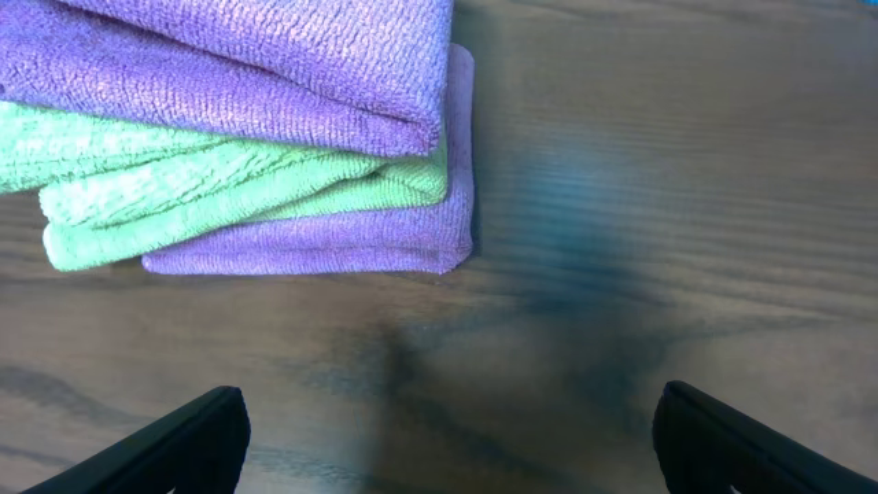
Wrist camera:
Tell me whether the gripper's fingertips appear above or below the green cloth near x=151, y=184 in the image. Below
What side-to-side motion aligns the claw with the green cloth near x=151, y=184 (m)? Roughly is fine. 0.10 meters to the left
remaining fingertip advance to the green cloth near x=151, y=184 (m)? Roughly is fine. 0.08 meters
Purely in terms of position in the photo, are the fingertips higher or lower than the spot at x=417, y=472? Higher
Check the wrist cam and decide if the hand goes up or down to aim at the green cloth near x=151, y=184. Up
